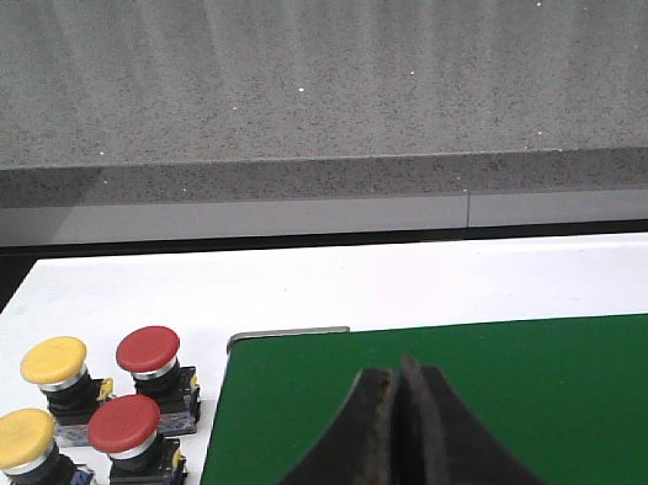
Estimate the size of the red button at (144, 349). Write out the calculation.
Actual size ≈ 3.7 cm
Endpoints: (117, 349), (178, 349)
Size in pixels = 178 - 117 = 61 px
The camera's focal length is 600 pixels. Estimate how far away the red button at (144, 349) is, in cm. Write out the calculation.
Depth = focal length * actual size / size in pixels = 600 * 3.7 / 61 = 36.4 cm
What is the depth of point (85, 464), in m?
0.402
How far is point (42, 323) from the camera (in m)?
0.511
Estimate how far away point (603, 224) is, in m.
0.592
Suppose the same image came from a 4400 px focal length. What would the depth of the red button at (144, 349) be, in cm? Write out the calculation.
Depth = focal length * actual size / size in pixels = 4400 * 3.7 / 61 = 266.9 cm
